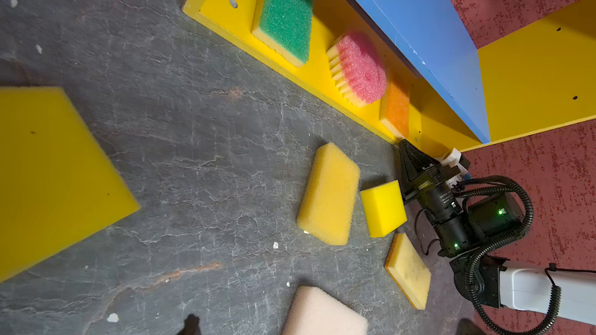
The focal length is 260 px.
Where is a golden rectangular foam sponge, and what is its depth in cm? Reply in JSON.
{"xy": [44, 190], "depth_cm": 14.2}
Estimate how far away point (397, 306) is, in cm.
43.9
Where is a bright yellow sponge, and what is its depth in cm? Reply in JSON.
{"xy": [325, 213], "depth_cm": 31.6}
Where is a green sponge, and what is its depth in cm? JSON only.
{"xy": [281, 25], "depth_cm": 30.6}
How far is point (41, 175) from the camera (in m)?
0.142
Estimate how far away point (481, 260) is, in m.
0.410
